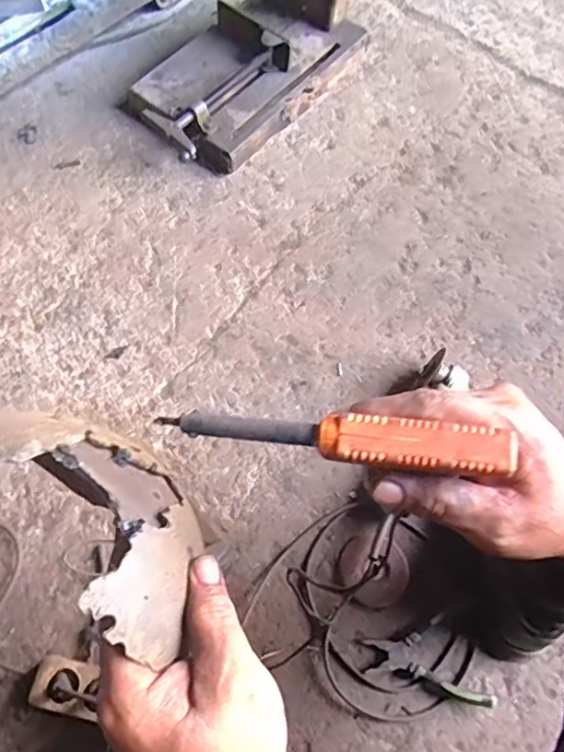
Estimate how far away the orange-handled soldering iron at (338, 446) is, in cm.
27.8
